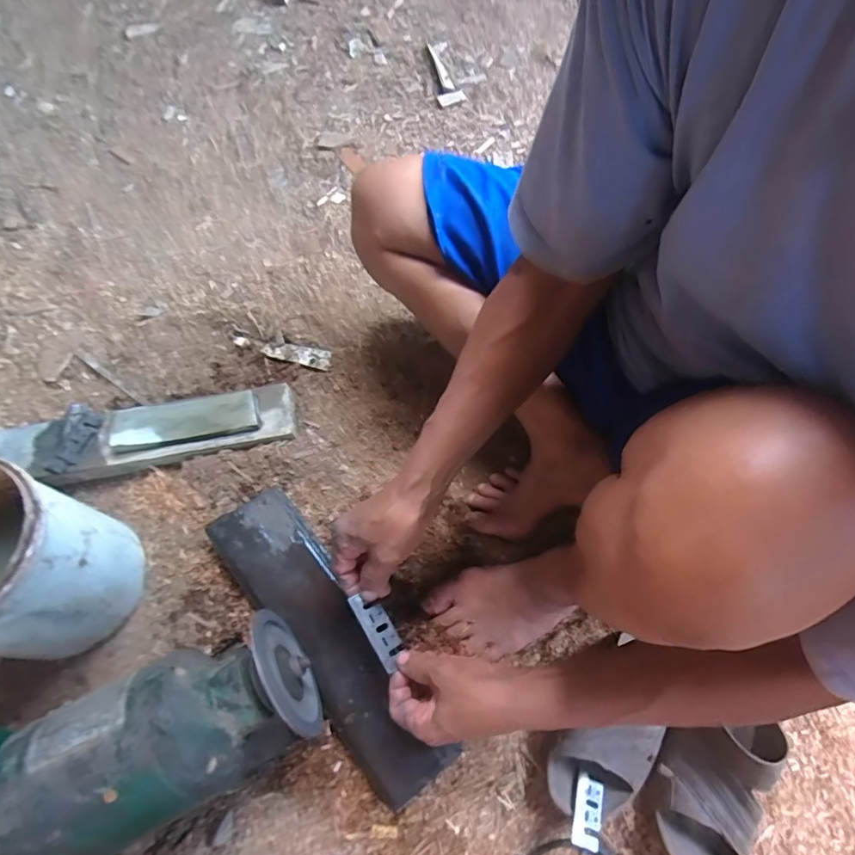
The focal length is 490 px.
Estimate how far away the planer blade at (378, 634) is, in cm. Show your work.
Edge pixels: (353, 594), (396, 671)
Actual span ≈ 8.7 cm
Span in pixels = √((396 - 353)² + (671 - 594)²) = 88 px
Distance from the camera = focal length · actual span / span in pixels = 490 · 8.7 / 88 = 48.4 cm
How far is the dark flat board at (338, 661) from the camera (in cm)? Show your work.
Edge pixels: (237, 507), (426, 783)
Actual span ≈ 38.7 cm
Span in pixels = √((426 - 237)² + (783 - 507)²) = 335 px
Distance from the camera = focal length · actual span / span in pixels = 490 · 38.7 / 335 = 56.6 cm
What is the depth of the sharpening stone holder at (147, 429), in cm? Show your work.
Edge pixels: (33, 454), (295, 410)
Actual span ≈ 35.0 cm
Span in pixels = √((295 - 33)² + (454 - 410)²) = 266 px
Distance from the camera = focal length · actual span / span in pixels = 490 · 35.0 / 266 = 64.5 cm
